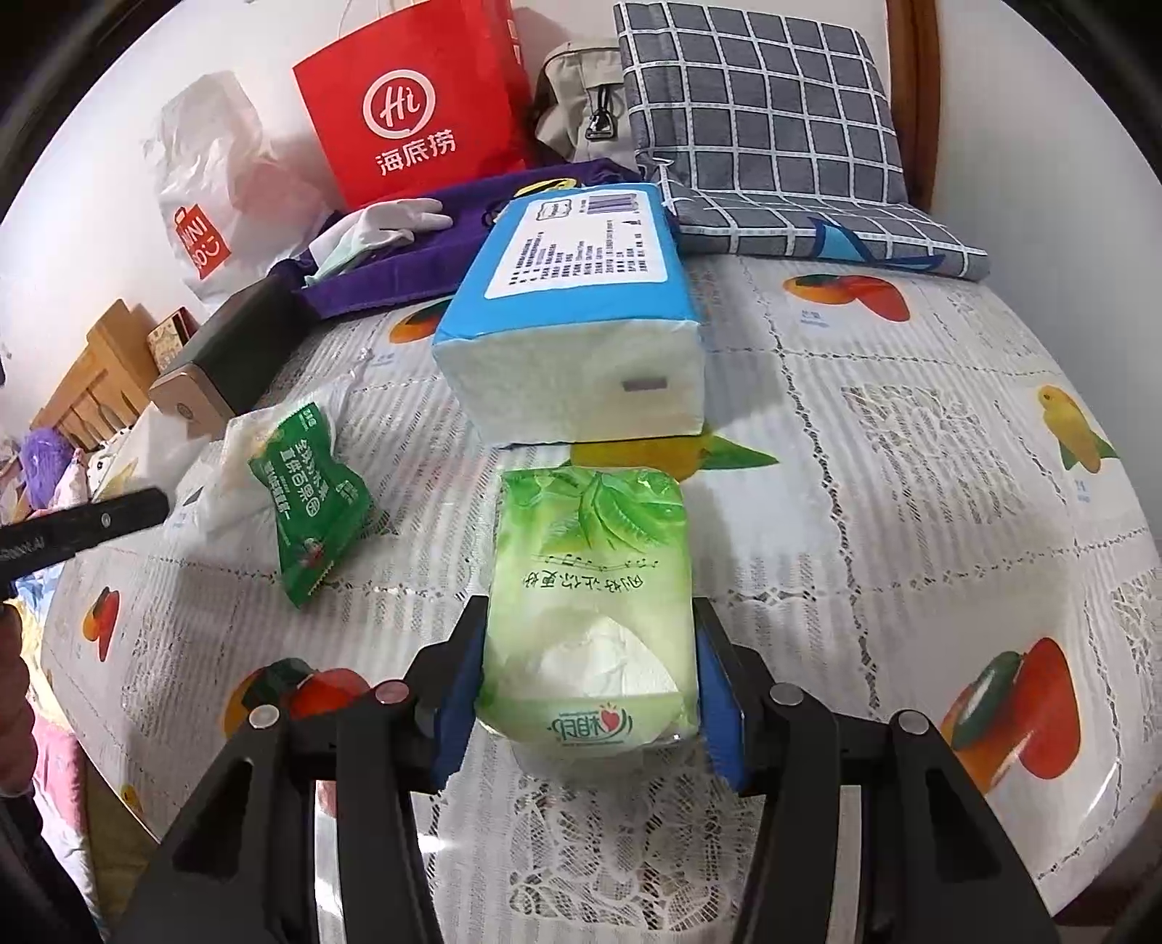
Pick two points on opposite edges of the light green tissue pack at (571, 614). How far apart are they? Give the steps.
Physical size ≈ 4.9 cm
Edges: (489, 612), (693, 619)
Apparent size = √((693 − 489)² + (619 − 612)²) = 204 px
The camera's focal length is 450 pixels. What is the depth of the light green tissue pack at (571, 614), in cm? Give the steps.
Depth = focal length × physical size / apparent size = 450 × 4.9 / 204 = 10.8 cm
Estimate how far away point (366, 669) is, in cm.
12.9
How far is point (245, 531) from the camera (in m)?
0.176
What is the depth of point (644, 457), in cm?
16.5
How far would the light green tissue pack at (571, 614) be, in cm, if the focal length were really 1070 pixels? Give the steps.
Depth = focal length × physical size / apparent size = 1070 × 4.9 / 204 = 25.7 cm
